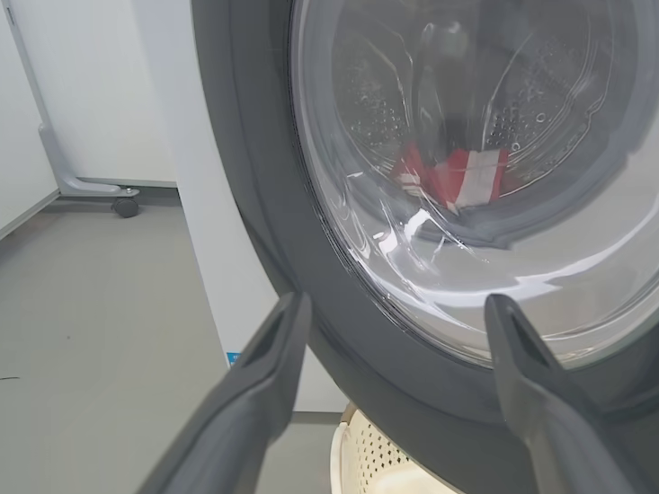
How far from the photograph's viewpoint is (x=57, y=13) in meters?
0.917

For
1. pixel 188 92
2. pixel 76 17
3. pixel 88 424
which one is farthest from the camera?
pixel 76 17

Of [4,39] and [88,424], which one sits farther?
[4,39]

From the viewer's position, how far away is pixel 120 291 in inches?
36.22

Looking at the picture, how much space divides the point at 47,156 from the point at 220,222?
2.837 ft

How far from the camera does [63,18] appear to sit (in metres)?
0.921

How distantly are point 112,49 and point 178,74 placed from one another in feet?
2.289

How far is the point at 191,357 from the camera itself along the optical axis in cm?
76.0

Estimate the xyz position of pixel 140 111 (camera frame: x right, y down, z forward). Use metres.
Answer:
(-0.409, -0.298, 1.022)

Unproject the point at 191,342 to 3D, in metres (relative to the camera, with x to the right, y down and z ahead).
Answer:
(-0.227, 0.161, 0.788)

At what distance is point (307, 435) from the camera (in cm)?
61.3

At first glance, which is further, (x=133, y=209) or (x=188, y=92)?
(x=133, y=209)

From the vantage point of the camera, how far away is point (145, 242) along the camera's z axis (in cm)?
105.8

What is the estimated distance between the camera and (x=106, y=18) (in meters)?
0.907

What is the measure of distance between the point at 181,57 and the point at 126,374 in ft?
1.806

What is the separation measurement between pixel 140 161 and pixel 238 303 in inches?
28.49

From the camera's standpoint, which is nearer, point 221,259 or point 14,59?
point 221,259

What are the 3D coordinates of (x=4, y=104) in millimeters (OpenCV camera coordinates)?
(-656, -291, 970)

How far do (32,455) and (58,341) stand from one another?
228 mm

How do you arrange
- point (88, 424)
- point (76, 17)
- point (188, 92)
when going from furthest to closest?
1. point (76, 17)
2. point (88, 424)
3. point (188, 92)

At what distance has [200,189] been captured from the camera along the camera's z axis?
438 millimetres

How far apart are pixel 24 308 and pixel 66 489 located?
0.436 metres

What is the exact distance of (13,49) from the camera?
0.967 m
